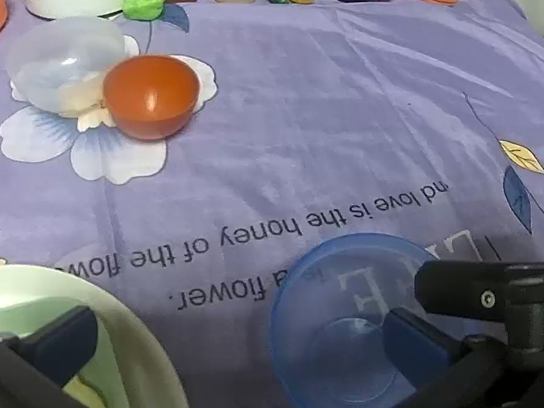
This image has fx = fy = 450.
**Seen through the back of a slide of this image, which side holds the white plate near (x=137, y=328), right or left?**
Right

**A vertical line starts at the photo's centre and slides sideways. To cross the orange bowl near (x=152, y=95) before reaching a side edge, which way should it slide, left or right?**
Left

